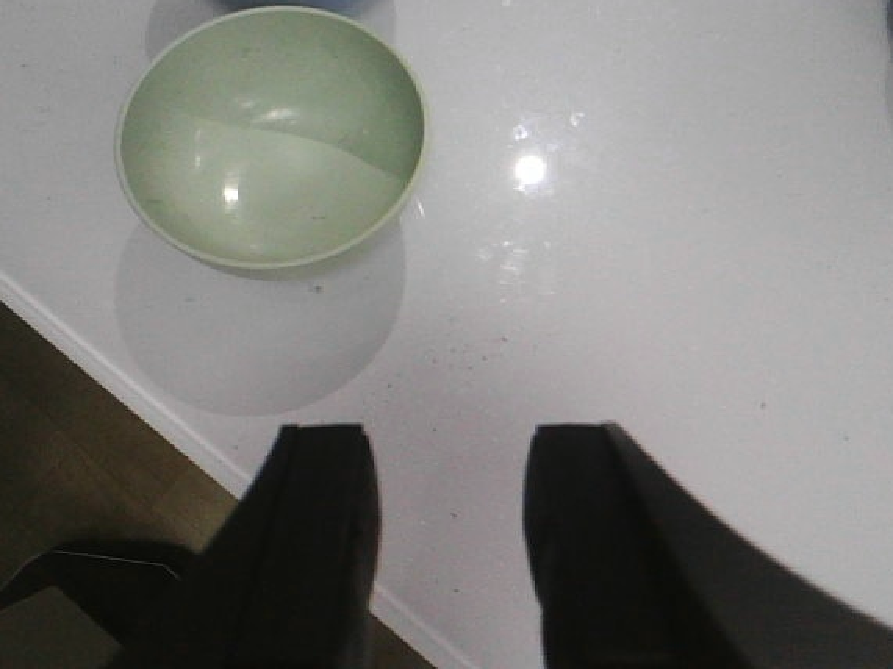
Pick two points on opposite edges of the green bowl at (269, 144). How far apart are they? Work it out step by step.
Real size ≈ 12.9 cm
Opposite edges: (116, 138), (423, 138)
Apparent size = 423 − 116 = 307 px
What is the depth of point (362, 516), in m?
0.095
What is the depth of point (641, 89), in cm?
41.7
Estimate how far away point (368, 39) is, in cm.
35.0
